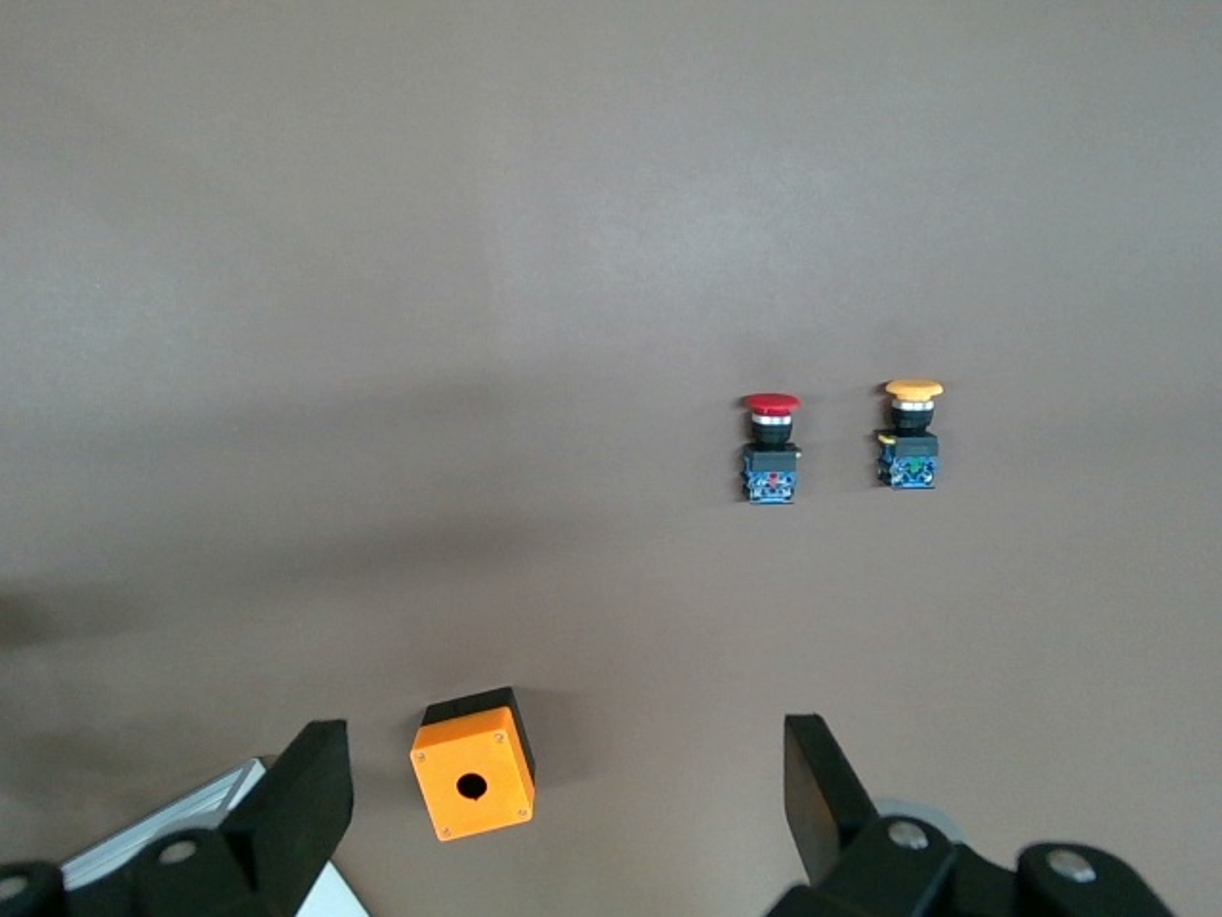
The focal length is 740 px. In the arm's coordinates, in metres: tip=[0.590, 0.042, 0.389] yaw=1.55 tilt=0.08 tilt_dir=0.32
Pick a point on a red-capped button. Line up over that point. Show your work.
Red-capped button: at (770, 402)
Where the gripper would land: (581, 444)
Offset right in the image ~ 0.135 m
Offset up in the image ~ 0.031 m
Image right, in the arm's axes = (cos(yaw), sin(yaw)) = (cos(1.55), sin(1.55)) = (0.021, 1.000)
Image up, in the arm's axes = (-sin(yaw), cos(yaw)) = (-1.000, 0.021)
Move = offset right * image right + offset up * image up = 0.135 * (0.021, 1.000) + 0.031 * (-1.000, 0.021) = (-0.028, 0.136) m
New position = tip + move = (0.590, 0.042) + (-0.028, 0.136) = (0.562, 0.178) m
Length of the move = sqrt((-0.028)**2 + 0.136**2) = 0.139 m
Lined up before the move (within 0.02 m)? 0.139 >= 0.02, so no
